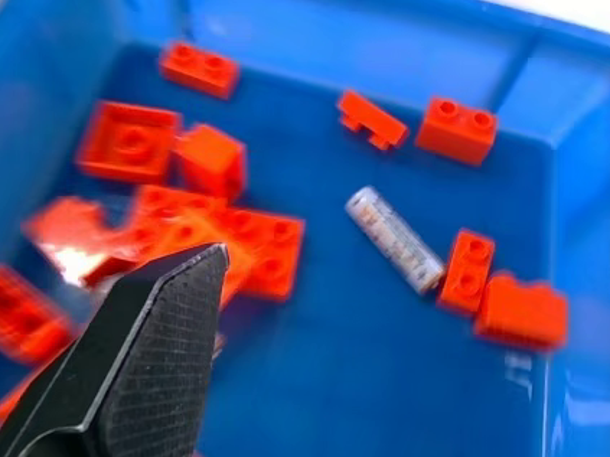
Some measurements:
<question>Estimate the actual length of the battery at x=390, y=232. Measure in centimeters. No need to be exact.</question>
<answer>~5 cm</answer>
<question>Give me the depth of the battery at x=390, y=232. Measure in centimeters. No need to be exact.</question>
<answer>~23 cm</answer>
